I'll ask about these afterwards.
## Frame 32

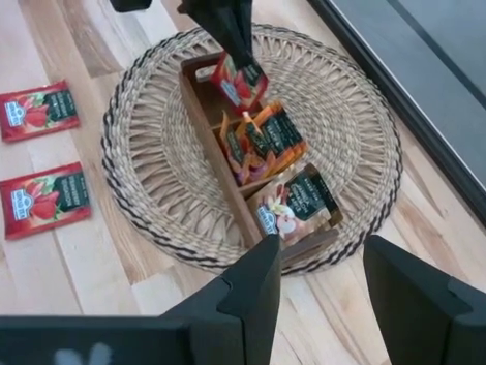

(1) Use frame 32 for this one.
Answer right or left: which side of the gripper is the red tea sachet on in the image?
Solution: Left.
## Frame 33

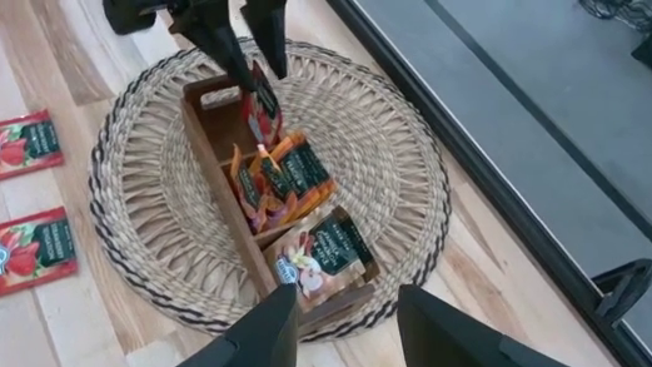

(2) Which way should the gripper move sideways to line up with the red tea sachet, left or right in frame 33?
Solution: Left.
